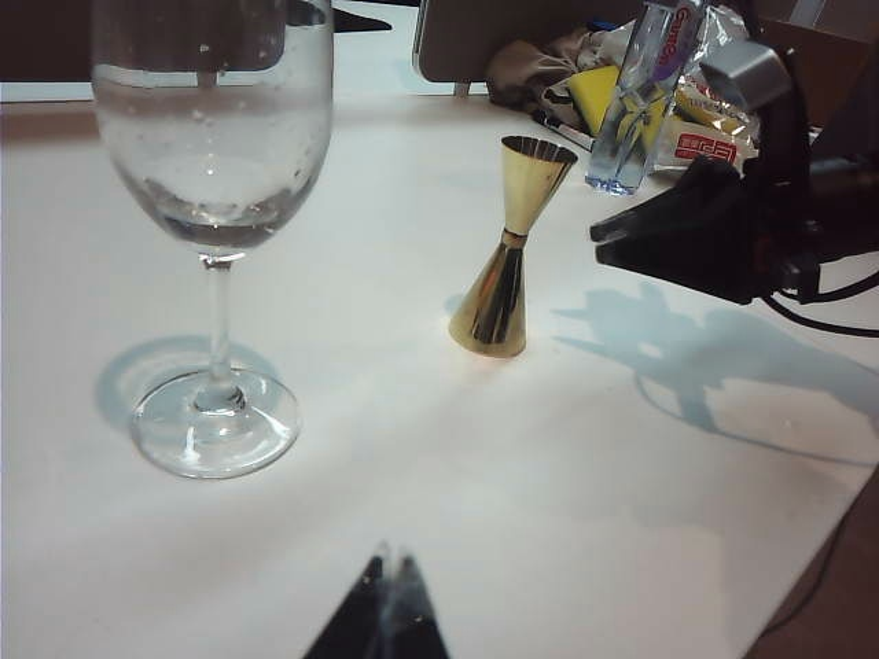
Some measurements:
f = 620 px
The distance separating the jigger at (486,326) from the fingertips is 29.2 cm.
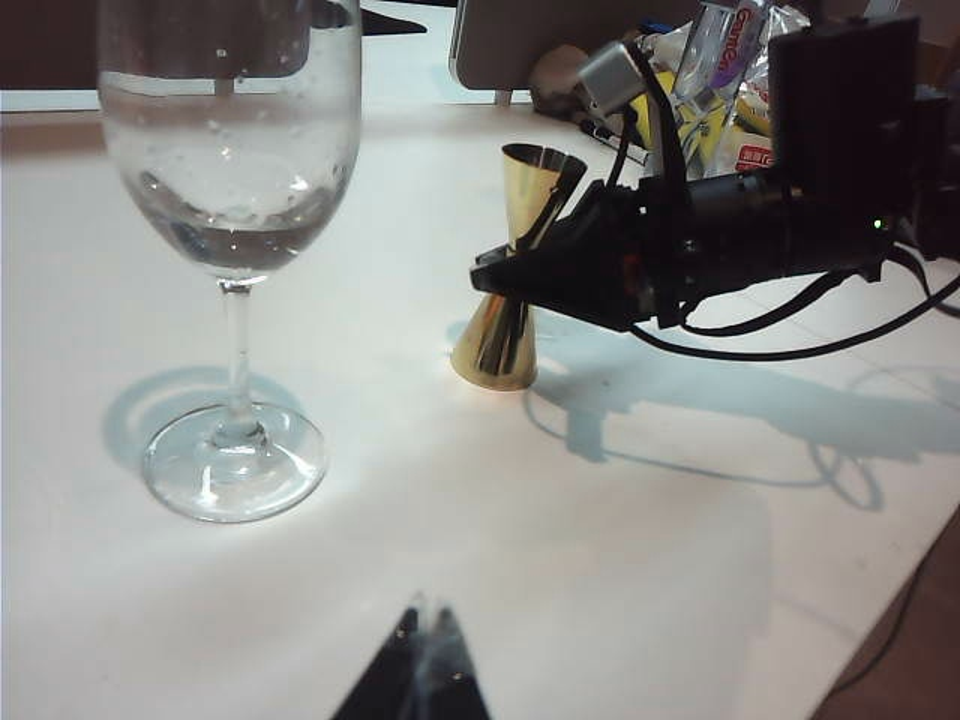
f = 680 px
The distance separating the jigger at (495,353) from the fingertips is 28.3 cm.
